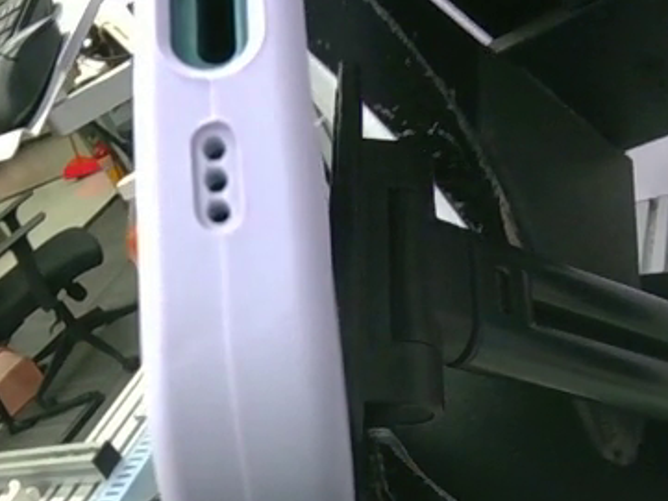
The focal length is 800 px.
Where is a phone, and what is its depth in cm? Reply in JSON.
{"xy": [239, 318], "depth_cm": 8.0}
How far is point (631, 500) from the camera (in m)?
0.181
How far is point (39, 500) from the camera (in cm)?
80.9
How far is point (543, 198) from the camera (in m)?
0.155
